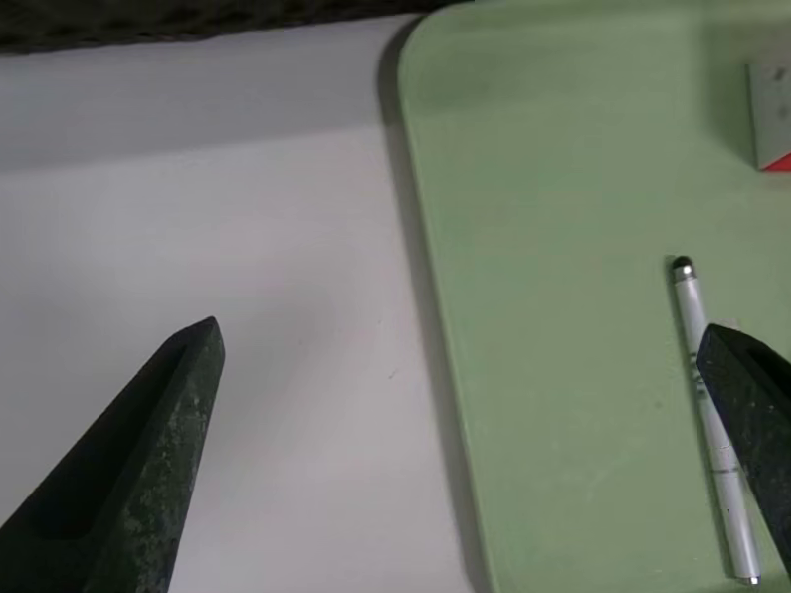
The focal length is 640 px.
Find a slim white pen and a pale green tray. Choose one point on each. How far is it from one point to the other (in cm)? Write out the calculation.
Slim white pen: pixel (744, 563), depth ≈ 26.3 cm
Pale green tray: pixel (576, 96), depth ≈ 28.7 cm
Difference in the image plane ≈ 21.2 cm
Depth difference = 28.7 − 26.3 = 2.4 cm
Straight-line distance = √(difference in the image plane² + depth difference²) = √(21.2² + 2.4²) = 21.3 cm
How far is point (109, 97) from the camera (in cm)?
26.5
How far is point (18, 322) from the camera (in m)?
0.251
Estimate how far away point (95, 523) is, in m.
0.075
